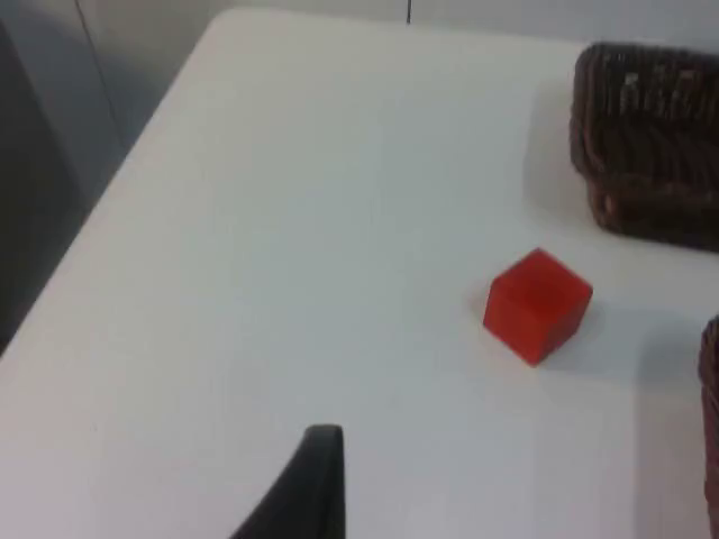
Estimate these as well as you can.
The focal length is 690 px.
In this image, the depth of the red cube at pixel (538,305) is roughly 45 cm.
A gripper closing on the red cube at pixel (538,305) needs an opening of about 7 cm.
